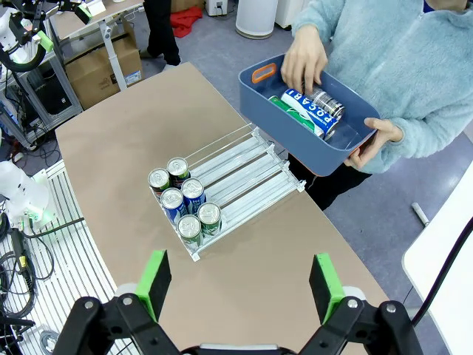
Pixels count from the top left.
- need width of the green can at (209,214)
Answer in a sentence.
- The green can at (209,214) has a width of 1.8 in.
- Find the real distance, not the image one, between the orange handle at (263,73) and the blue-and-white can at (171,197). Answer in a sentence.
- The distance separating the orange handle at (263,73) and the blue-and-white can at (171,197) is roughly 13.9 in.
